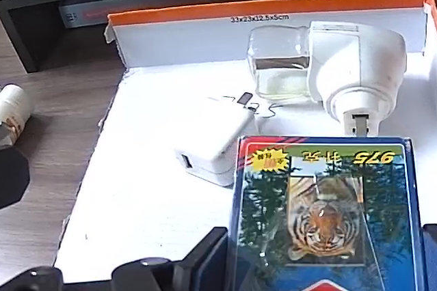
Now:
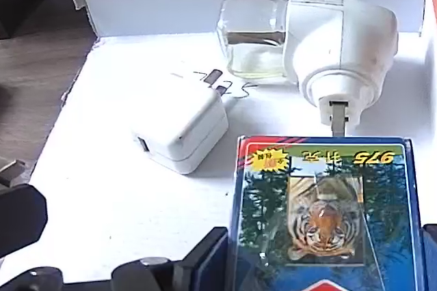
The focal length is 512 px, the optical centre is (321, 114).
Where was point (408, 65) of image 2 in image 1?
[416, 80]
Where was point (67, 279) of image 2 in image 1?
hidden
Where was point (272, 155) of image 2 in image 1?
moved
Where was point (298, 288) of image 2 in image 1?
moved
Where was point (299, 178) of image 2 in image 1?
moved
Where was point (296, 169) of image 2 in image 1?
moved
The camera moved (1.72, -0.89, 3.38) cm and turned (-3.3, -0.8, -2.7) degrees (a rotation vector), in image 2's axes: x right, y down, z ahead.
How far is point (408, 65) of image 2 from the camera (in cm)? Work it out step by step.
In image 1: (416, 80)
Lens distortion: small
Corrected for the turn = (416, 80) rotated by (3.3, 0.8, 2.7) degrees = (426, 55)
Parallax in x = 426 − 408 = 18 px
Pixels from centre = 426 − 321 = 105 px
Depth = (focal length × move right − pixels from centre × move ahead) ÷ parallax = (512 × 1.72 − 105 × 3.38) ÷ 18 = (880.64 − 354.9) ÷ 18 = 525.74 ÷ 18 = 29.2 cm
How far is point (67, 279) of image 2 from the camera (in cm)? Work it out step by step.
In image 1: hidden, so can't triangulate
Depth by eye ≈ 21.3 cm
